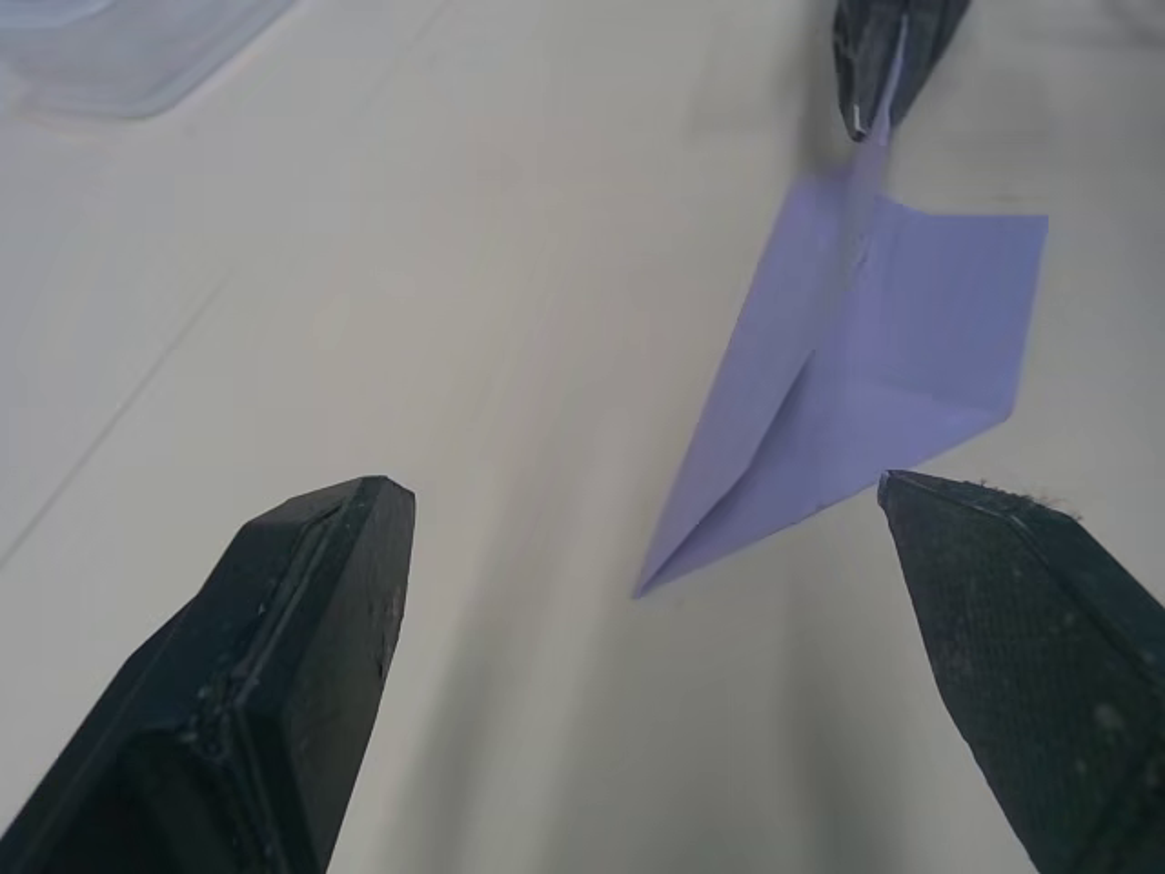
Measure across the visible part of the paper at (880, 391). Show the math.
Physical size ≈ 7.4 cm
Opposite edges: (734, 334), (981, 431)
Size in the image = √((981 − 734)² + (431 − 334)²) = 265 px
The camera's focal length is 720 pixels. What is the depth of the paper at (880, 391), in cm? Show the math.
Depth = focal length × physical size ÷ size in the image = 720 × 7.4 ÷ 265 = 20.1 cm
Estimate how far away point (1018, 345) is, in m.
0.199
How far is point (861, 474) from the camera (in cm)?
18.4
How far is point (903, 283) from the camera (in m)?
0.219
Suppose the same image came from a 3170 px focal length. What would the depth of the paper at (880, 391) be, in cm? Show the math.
Depth = focal length × physical size ÷ size in the image = 3170 × 7.4 ÷ 265 = 88.5 cm
